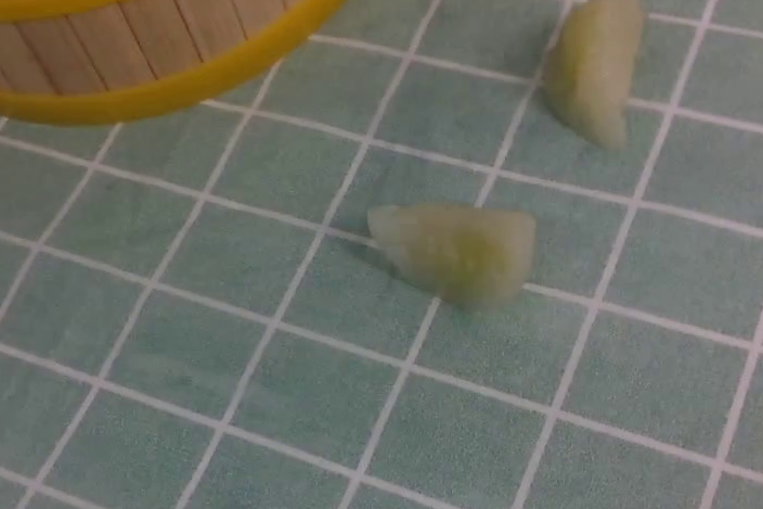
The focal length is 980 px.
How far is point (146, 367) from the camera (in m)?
0.332
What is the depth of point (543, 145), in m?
0.342
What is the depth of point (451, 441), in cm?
30.0
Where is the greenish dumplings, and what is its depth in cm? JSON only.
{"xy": [460, 252], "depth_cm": 30.2}
